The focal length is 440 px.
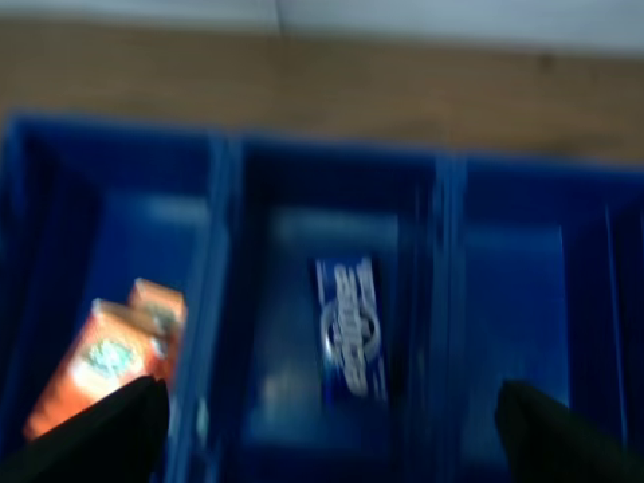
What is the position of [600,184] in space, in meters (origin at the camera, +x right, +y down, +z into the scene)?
(0.130, -0.027, 0.200)

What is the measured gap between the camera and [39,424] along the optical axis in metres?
0.201

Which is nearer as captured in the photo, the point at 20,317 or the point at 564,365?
the point at 20,317

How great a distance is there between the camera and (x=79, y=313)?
0.803ft

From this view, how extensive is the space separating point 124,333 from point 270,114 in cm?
16.3

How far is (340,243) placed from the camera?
0.261m

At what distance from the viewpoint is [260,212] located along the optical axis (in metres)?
0.241

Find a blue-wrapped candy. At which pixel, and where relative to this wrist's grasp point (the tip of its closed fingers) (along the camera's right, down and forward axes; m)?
(350,329), offset (0.011, 0.014, 0.125)

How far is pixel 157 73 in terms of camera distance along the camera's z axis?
0.302 metres

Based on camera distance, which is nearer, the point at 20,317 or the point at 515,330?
the point at 20,317

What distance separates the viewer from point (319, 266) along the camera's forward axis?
23.4cm

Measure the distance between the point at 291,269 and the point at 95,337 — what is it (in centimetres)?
10.5

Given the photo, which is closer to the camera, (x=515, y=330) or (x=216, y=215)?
(x=216, y=215)

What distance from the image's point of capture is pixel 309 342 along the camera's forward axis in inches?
9.69

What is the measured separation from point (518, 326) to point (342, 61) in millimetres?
208

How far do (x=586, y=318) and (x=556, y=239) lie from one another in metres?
0.053

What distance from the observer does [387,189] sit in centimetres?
22.7

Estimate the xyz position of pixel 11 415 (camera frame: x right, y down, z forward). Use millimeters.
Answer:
(-139, 78, 200)
